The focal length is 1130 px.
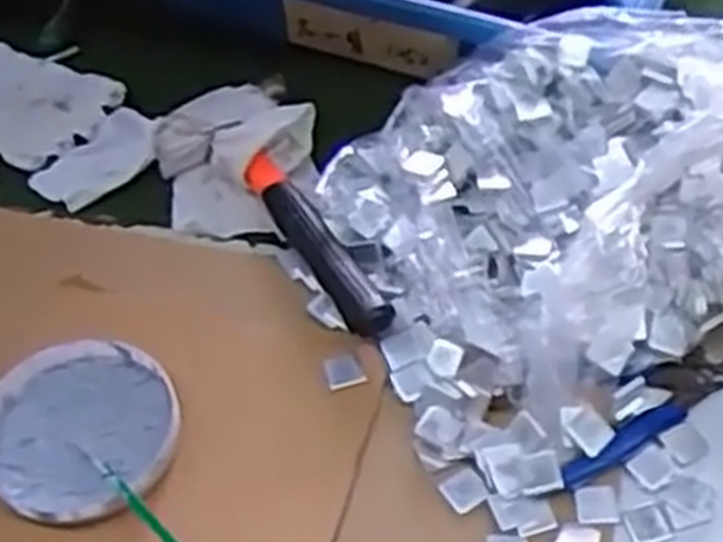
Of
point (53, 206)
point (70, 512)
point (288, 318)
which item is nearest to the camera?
point (70, 512)

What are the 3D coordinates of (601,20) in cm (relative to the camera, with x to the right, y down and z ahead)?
(14.1, -14.7, 65.5)

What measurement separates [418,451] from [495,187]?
0.555 ft

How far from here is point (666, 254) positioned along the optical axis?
0.615 meters

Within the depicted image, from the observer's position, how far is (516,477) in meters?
0.562

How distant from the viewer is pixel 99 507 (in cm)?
56.4

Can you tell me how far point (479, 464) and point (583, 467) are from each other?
0.172 ft

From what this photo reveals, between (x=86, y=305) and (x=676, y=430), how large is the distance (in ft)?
1.097

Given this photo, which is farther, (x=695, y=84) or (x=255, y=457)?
(x=695, y=84)

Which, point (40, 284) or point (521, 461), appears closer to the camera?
point (521, 461)

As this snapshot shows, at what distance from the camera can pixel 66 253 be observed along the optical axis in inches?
27.03

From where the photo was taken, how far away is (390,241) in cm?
65.2

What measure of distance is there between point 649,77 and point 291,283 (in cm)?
24.0

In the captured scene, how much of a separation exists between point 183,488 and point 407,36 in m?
0.338

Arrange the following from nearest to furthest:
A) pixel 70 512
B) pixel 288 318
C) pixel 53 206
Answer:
1. pixel 70 512
2. pixel 288 318
3. pixel 53 206

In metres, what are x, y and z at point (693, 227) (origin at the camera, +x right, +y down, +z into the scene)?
(0.183, -0.024, 0.613)

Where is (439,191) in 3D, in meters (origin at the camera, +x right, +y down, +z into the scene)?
(0.046, -0.046, 0.659)

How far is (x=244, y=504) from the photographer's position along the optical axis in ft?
1.869

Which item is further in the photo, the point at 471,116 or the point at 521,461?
the point at 471,116

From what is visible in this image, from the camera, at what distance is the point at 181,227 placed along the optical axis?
0.711 m

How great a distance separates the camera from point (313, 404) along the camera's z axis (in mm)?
597

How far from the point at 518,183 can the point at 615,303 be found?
0.102m

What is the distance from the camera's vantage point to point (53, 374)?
0.622 meters
